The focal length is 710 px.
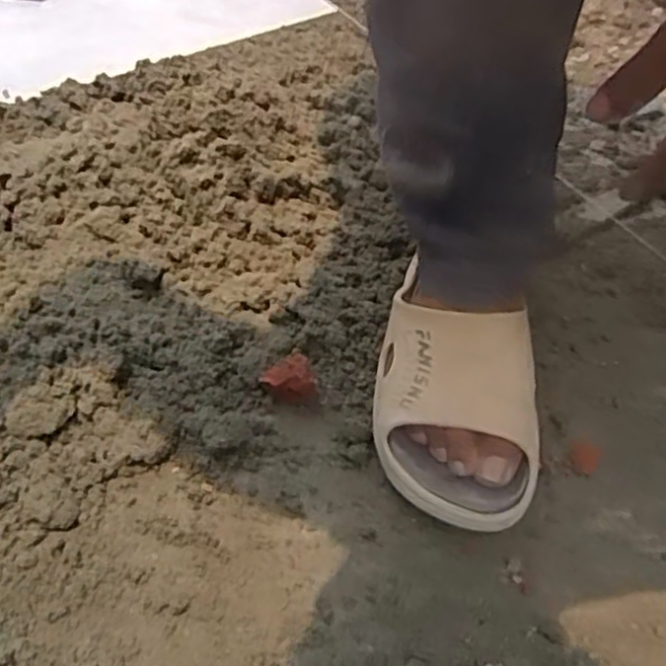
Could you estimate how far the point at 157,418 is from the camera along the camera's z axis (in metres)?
0.504

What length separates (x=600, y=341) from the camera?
0.557 metres

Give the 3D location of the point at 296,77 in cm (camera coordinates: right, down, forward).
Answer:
(-3.8, -25.9, 73.8)

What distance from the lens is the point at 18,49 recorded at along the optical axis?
2.945ft

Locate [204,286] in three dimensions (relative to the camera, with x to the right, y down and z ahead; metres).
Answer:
(-0.105, -0.037, 0.582)

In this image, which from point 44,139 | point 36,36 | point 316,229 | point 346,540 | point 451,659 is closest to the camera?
point 451,659

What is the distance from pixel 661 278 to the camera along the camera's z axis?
0.597m

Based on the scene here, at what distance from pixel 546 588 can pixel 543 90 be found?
0.293 metres

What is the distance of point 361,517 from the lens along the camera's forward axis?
0.469m

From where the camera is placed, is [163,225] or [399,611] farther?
[163,225]

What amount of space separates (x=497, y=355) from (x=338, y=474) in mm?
135

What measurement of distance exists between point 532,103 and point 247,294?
26.1cm

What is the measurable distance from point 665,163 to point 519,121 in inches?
3.28

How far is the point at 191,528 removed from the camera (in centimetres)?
47.1

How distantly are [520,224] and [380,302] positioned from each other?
15.0 cm

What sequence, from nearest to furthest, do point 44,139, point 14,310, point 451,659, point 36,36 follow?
point 451,659 < point 14,310 < point 44,139 < point 36,36

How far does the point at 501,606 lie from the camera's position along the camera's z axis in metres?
0.421

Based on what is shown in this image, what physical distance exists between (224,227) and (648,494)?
0.371m

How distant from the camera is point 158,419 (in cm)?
50.4

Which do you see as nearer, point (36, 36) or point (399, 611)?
point (399, 611)

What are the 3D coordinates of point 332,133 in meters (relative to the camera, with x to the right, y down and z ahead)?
(-0.002, -0.188, 0.687)

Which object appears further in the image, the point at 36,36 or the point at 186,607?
the point at 36,36

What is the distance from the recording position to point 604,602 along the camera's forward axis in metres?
0.420
